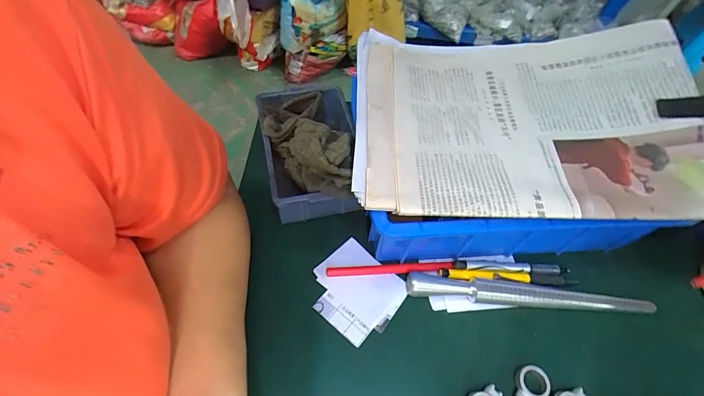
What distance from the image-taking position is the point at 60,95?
14.5 centimetres

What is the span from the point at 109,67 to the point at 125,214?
0.260 feet

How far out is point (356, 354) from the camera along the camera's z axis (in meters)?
0.302

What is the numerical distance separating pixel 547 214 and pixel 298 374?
0.770 ft

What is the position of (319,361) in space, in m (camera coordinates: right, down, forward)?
(-0.028, 0.138, 0.297)

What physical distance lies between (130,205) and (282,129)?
0.190 metres

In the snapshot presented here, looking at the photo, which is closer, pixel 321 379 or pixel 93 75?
pixel 93 75

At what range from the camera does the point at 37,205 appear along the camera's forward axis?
0.482 ft

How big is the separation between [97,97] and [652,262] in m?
0.490

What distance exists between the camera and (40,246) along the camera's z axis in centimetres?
13.9

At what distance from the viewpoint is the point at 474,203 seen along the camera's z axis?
26.9cm

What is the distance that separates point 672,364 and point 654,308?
5.0cm

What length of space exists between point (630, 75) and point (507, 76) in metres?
0.101

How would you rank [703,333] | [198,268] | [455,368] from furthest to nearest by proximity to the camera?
[703,333], [455,368], [198,268]

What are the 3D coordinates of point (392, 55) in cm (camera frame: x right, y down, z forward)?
(4.1, -14.6, 36.0)

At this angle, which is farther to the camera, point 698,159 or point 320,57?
point 320,57

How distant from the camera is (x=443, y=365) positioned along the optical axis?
0.989 feet

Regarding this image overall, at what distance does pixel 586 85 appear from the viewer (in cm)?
32.4

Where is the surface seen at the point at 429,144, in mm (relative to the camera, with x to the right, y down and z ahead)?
(67, -46, 303)

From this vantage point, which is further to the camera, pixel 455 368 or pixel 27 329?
pixel 455 368

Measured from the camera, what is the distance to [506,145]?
302mm

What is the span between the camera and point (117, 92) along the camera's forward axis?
0.554 feet

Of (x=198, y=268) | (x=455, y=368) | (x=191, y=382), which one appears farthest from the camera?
(x=455, y=368)
